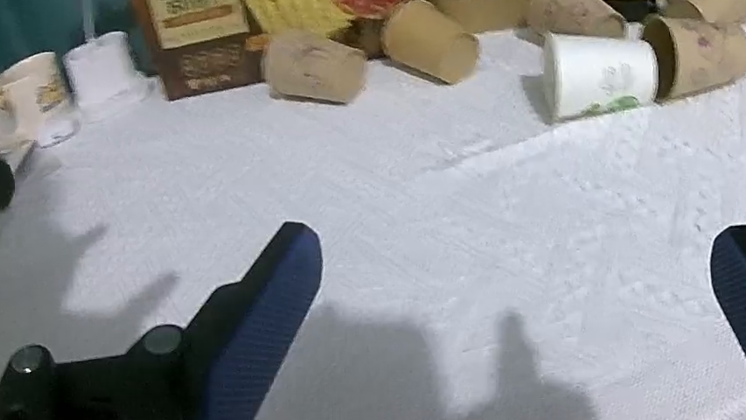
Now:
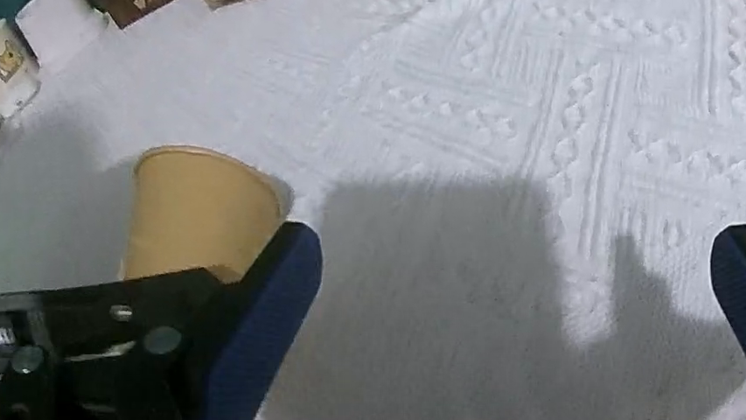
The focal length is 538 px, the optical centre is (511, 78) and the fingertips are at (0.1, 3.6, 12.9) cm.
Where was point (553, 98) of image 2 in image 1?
[566, 243]
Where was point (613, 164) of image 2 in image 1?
[608, 293]
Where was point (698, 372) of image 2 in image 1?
out of view
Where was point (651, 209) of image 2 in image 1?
[630, 325]
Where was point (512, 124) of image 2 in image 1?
[536, 258]
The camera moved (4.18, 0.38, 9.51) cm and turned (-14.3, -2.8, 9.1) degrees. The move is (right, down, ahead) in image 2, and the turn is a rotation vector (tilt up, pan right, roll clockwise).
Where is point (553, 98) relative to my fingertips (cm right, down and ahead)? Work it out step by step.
Same point in image 1: (566, 243)
Lens distortion: too large to triangulate
Depth by eye ≈ 24.5 cm
Right of the camera = (x − centre x) × depth ÷ focal length = (553 − 511) × 24.5 ÷ 538 = 1.9 cm
Down from the camera = (y − centre y) × depth ÷ focal length = (98 − 78) × 24.5 ÷ 538 = 0.9 cm
From the fingertips = (right, down, depth) − fingertips = (1.9, 0.9, 24.5) − (0.1, 3.6, 12.9) = (1.8, -2.7, 11.6) cm
Between the fingers? no
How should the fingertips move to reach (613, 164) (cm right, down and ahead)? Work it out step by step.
Same point in image 1: (608, 293)
Lens distortion: too large to triangulate
Depth by eye ≈ 21.0 cm
Right of the camera ≈ 4.1 cm
Down from the camera ≈ 3.5 cm
From the fingertips = (right, down, depth) − fingertips = (4.1, 3.5, 21.0) − (0.1, 3.6, 12.9) = (4.0, -0.1, 8.1) cm
Between the fingers? no
